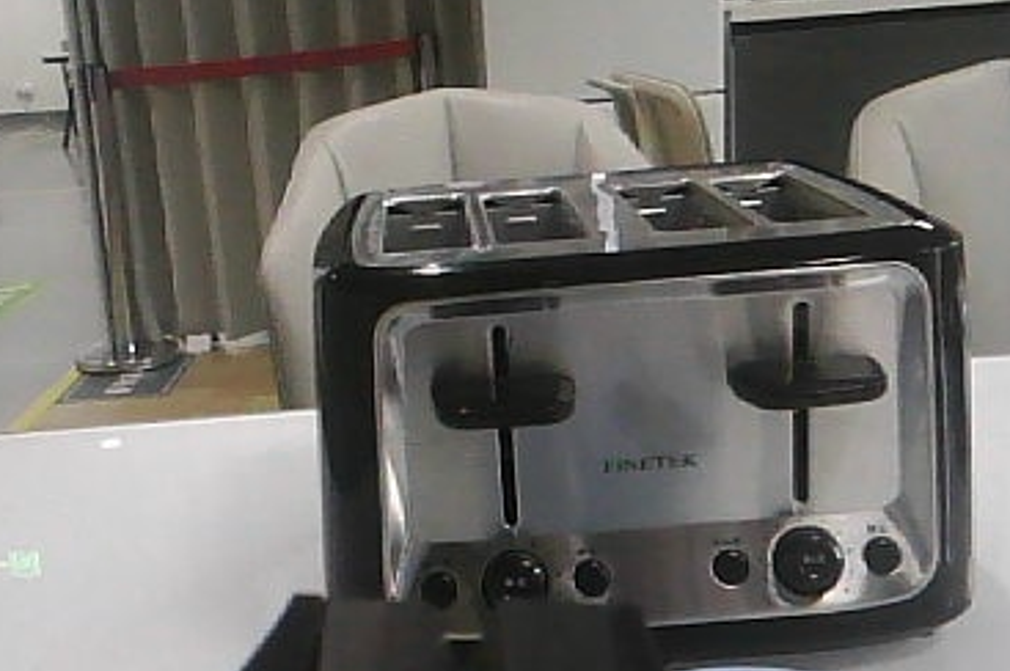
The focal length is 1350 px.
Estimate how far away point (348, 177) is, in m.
1.480
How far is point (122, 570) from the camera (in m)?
0.691
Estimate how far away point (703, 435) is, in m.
0.521
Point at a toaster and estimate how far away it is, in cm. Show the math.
Location: (670, 389)
Edges: (322, 429), (965, 397)
Apparent size = √((965 − 322)² + (429 − 397)²) = 644 px
Real size ≈ 24.7 cm
Depth = focal length × real size ÷ apparent size = 1350 × 24.7 ÷ 644 = 51.8 cm
